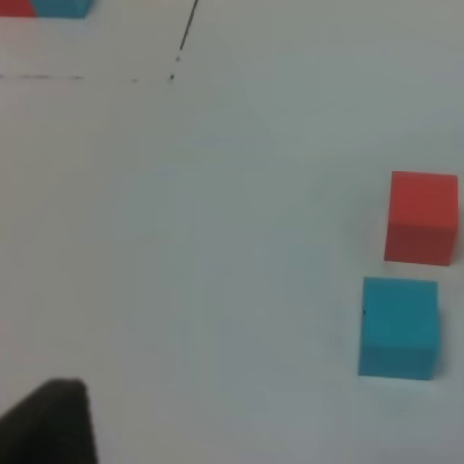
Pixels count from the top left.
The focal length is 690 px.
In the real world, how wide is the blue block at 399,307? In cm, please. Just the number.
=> 3.8
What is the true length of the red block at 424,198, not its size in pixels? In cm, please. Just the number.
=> 5.3
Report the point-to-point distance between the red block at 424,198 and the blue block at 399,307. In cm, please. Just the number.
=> 7.2
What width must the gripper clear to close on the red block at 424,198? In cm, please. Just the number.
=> 3.7
